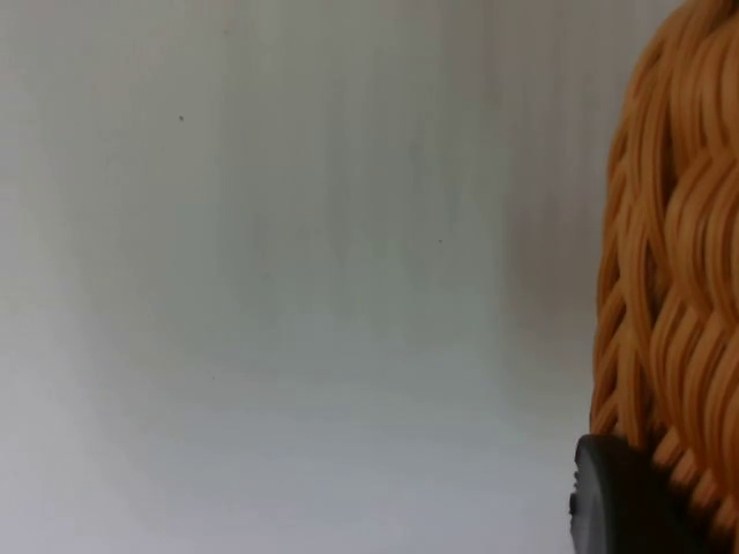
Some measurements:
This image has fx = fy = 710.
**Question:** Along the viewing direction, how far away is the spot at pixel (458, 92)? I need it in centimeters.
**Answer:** 22.9 cm

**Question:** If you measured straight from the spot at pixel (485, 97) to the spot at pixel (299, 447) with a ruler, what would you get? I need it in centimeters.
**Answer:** 13.0 cm

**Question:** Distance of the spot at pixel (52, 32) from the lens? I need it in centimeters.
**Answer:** 18.2 cm

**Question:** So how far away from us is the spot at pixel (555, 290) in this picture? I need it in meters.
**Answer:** 0.261 m

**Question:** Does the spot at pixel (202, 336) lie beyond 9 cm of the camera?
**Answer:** Yes

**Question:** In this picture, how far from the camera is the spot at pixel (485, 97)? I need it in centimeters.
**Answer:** 23.3 cm

